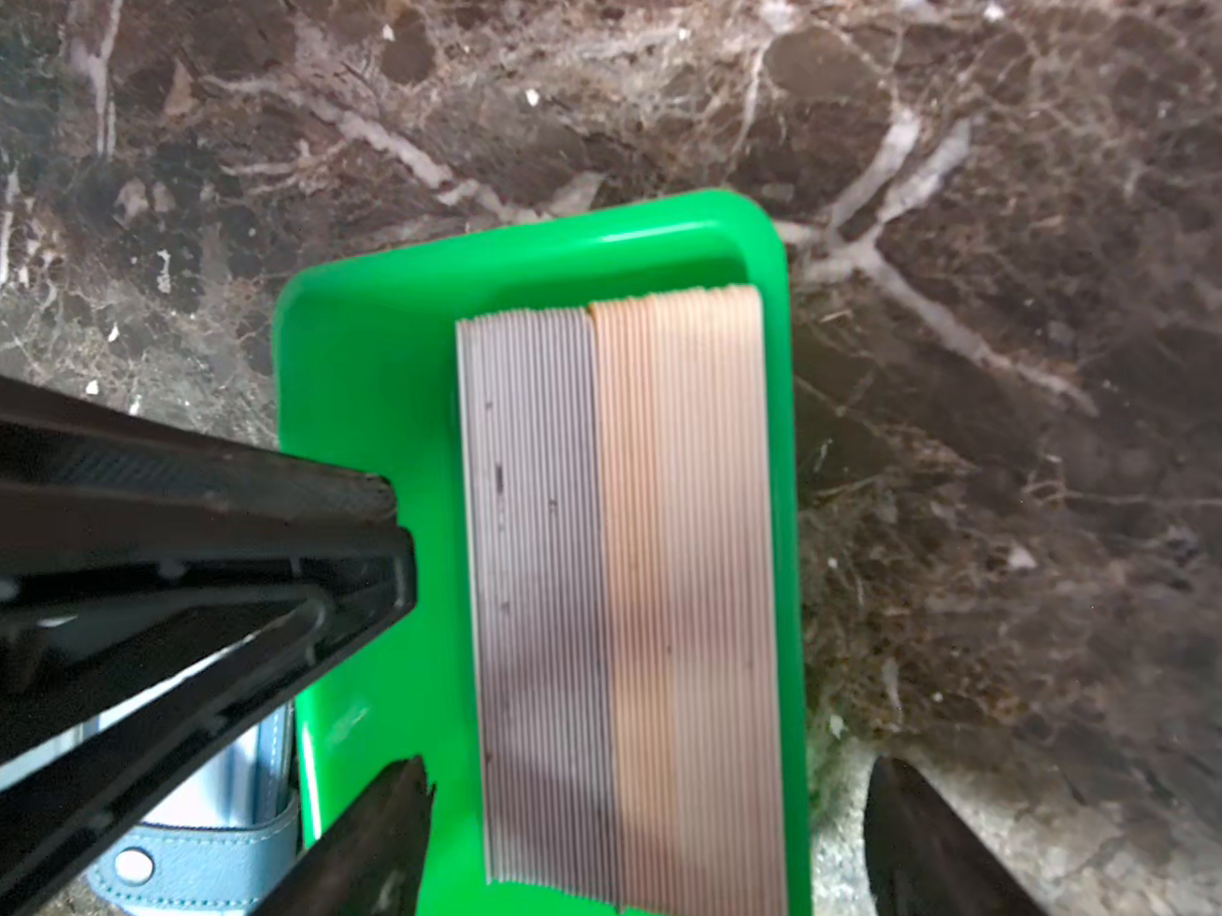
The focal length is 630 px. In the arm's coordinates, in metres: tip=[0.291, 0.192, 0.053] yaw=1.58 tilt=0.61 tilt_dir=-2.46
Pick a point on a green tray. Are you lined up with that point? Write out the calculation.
Green tray: pixel (373, 319)
Spot straight below the gripper: (635, 795)
Error right in the picture ≈ -0.055 m
Error up in the picture ≈ 0.072 m
Picture right, in the arm's axes = (cos(yaw), sin(yaw)) = (cos(1.58), sin(1.58)) = (-0.009, 1.000)
Picture up, in the arm's axes = (-sin(yaw), cos(yaw)) = (-1.000, -0.009)
Move = error right * picture right + error up * picture up = -0.055 * (-0.009, 1.000) + 0.072 * (-1.000, -0.009) = (-0.072, -0.056) m
Goal = tip + move = (0.291, 0.192) + (-0.072, -0.056) = (0.219, 0.136) m
Distance to move = sqrt((-0.072)^2 + (-0.056)^2) = 0.091 m
Lined up (within 0.02 m)? 0.091 >= 0.02, so no
